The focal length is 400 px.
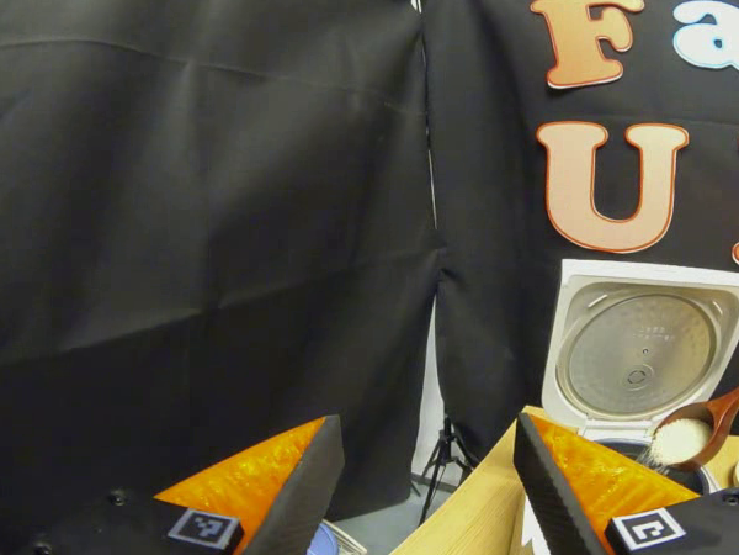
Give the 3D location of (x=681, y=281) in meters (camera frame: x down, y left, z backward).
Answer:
(0.009, -0.318, -0.313)

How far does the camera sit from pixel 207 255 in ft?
1.692

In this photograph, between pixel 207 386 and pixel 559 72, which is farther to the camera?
pixel 559 72

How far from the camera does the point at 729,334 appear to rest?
0.307 meters

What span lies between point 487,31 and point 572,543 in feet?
3.754

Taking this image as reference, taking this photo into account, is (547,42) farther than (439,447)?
No

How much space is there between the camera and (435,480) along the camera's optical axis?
1.183 m

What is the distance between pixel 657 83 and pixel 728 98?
164mm

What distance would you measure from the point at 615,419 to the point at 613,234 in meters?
0.471

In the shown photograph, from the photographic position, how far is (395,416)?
1032mm

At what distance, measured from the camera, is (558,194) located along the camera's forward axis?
0.789 m

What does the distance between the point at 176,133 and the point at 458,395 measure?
993 mm

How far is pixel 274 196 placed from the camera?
23.44 inches

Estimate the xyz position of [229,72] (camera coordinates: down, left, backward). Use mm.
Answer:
(-337, 220, -487)

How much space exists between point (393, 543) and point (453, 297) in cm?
98.2

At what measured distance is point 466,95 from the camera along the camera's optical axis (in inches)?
34.97

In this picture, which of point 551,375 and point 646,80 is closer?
point 551,375

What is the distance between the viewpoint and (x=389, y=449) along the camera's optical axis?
1052 millimetres

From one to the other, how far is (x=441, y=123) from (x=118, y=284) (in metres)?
0.850

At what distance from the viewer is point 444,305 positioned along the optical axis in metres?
1.040

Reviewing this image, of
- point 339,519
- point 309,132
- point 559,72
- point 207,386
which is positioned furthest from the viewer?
point 339,519

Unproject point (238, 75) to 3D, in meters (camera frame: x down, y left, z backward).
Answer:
(-0.338, 0.210, -0.502)

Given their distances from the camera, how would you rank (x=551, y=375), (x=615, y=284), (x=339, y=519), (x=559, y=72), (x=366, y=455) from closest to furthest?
(x=615, y=284) → (x=551, y=375) → (x=559, y=72) → (x=366, y=455) → (x=339, y=519)
